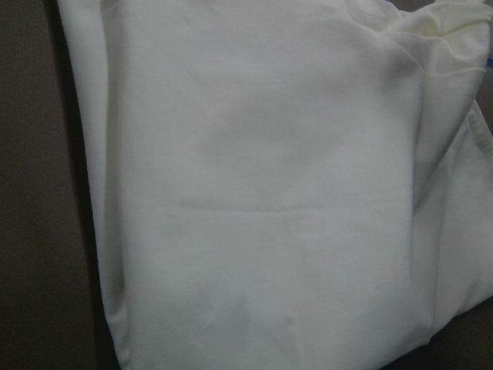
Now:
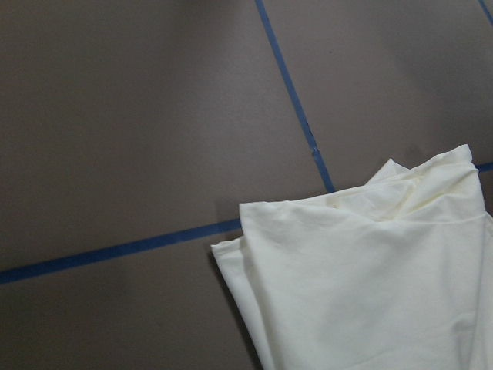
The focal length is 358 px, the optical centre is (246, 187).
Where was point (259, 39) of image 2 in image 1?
out of view
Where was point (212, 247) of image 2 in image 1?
out of view
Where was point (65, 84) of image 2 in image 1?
out of view
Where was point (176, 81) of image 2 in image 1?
out of view
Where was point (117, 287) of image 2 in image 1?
out of view
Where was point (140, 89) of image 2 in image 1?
out of view
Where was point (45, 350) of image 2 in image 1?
out of view
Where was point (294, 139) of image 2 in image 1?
out of view
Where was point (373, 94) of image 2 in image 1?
out of view
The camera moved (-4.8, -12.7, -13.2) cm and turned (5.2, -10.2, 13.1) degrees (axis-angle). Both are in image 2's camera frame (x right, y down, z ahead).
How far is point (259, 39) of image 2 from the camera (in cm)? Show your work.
Match in image 1: out of view, so can't triangulate
Estimated depth ~ 42.6 cm
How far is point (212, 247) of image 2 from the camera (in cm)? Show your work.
Match in image 1: out of view, so can't triangulate
Estimated depth ~ 31.8 cm
